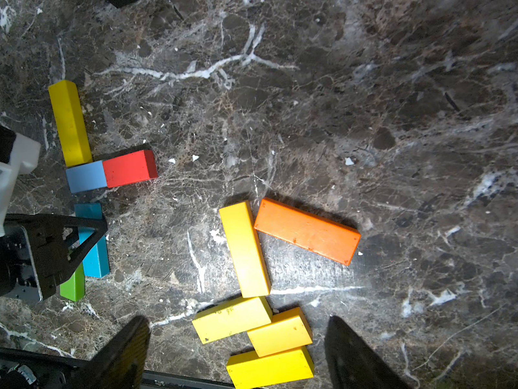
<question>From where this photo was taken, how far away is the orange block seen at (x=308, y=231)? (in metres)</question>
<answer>0.194 metres.</answer>
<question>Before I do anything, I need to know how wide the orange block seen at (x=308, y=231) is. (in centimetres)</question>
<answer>3.0 centimetres.</answer>
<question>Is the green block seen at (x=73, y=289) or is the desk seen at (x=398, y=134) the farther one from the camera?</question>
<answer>The green block.</answer>
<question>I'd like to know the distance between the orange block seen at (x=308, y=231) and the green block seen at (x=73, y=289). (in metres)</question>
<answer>0.312 metres.</answer>
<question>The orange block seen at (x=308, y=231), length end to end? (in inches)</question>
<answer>3.5 inches.</answer>
